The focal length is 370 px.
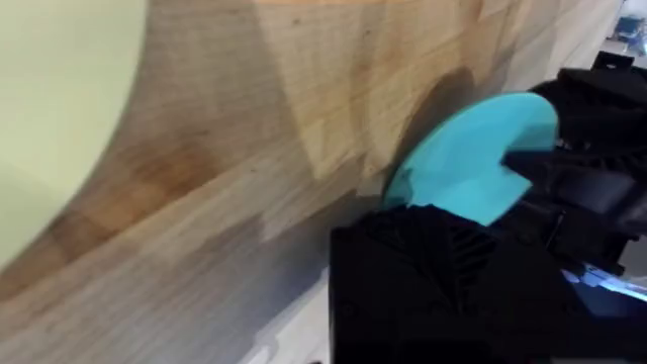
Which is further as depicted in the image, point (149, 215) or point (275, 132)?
point (275, 132)

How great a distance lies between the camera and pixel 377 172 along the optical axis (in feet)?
0.573

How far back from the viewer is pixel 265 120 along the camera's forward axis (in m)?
0.103

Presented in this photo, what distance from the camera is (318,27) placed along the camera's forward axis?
0.103 m

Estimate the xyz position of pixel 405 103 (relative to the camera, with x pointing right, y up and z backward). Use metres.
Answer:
(0.039, 0.037, -0.168)

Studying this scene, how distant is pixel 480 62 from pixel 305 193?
0.505 ft

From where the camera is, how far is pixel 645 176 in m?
0.184

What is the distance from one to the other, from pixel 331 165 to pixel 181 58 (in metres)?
0.075

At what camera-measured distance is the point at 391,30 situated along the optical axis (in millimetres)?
133

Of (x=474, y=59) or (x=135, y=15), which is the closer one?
(x=135, y=15)

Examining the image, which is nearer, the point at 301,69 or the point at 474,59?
the point at 301,69

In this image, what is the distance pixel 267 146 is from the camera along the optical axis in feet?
0.355

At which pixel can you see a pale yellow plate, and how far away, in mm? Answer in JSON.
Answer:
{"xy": [51, 101], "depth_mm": 56}

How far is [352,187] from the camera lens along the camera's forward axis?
6.40 inches

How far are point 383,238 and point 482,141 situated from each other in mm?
78

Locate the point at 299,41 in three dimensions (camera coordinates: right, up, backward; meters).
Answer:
(-0.006, 0.039, -0.100)

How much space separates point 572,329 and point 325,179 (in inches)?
3.55

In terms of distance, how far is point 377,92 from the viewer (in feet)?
0.470
